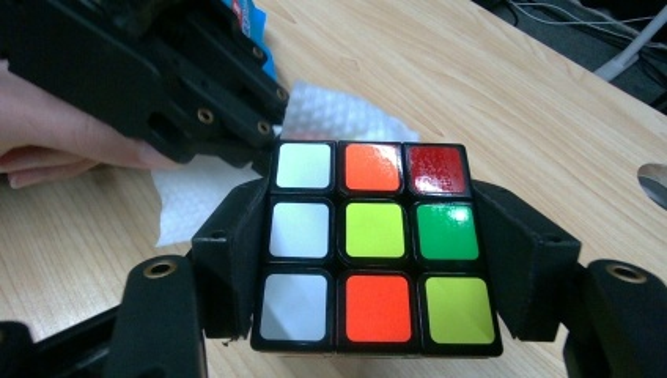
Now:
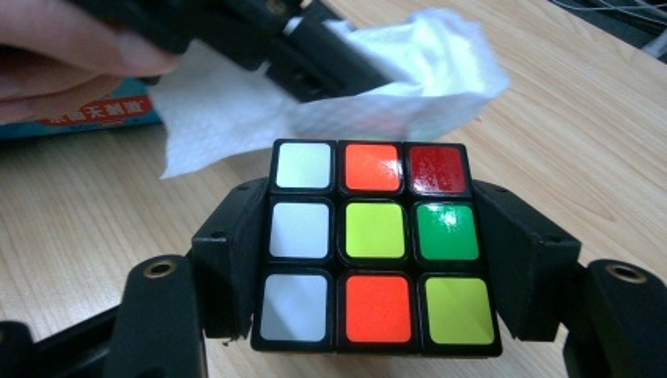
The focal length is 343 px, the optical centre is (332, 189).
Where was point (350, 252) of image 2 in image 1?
moved
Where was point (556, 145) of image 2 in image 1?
[510, 158]
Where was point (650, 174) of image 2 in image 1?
[592, 184]
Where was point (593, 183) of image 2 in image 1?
[542, 193]
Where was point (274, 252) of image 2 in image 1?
moved
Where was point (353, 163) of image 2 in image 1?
moved
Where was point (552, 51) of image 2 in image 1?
[511, 70]
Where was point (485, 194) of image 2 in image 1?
on the gripper
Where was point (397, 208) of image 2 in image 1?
moved
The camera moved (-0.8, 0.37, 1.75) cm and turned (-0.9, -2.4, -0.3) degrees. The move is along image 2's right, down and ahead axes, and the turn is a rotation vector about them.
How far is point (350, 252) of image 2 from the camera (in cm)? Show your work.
In image 1: it moved, so can't triangulate
Estimated depth ≈ 7.6 cm
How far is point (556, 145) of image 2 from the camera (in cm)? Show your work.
In image 1: (510, 158)
Lens distortion: small
With the camera's turn undone = (510, 158) rotated by (0.9, 2.4, 0.3) degrees = (529, 153)
Parallax in x = 529 - 556 = -27 px
Pixels from centre = 529 - 332 = 197 px
Depth = (focal length · move right - pixels from centre · move ahead) / parallax = (343 · (-0.8) - 197 · 1.75) / (-27) = (-274.4 - 344.75) / (-27) = -619.15 / (-27) = 22.9 cm
